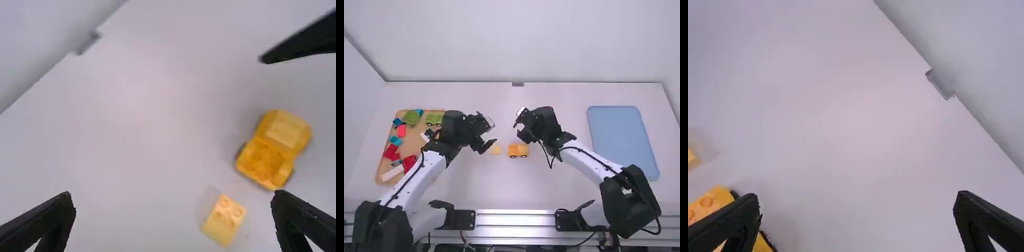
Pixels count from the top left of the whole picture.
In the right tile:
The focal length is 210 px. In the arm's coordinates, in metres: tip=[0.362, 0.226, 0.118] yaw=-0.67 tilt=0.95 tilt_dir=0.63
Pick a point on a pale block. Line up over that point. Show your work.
Pale block: pixel (692, 158)
Spot straight below the gripper: (811, 217)
Offset right in the picture ≈ -0.120 m
Offset up in the picture ≈ 0.050 m
Picture right, in the arm's axes = (cos(yaw), sin(yaw)) = (cos(-0.67), sin(-0.67)) = (0.784, -0.621)
Picture up, in the arm's axes = (-sin(yaw), cos(yaw)) = (0.621, 0.784)
Move = offset right · picture right + offset up · picture up = -0.120 · (0.784, -0.621) + 0.050 · (0.621, 0.784) = (-0.063, 0.114) m
Target = tip + move = (0.362, 0.226) + (-0.063, 0.114) = (0.299, 0.340) m
Distance to move = √((-0.063)² + 0.114²) = 0.130 m
Already lined up (within 0.02 m)? 0.130 ≥ 0.02, so no
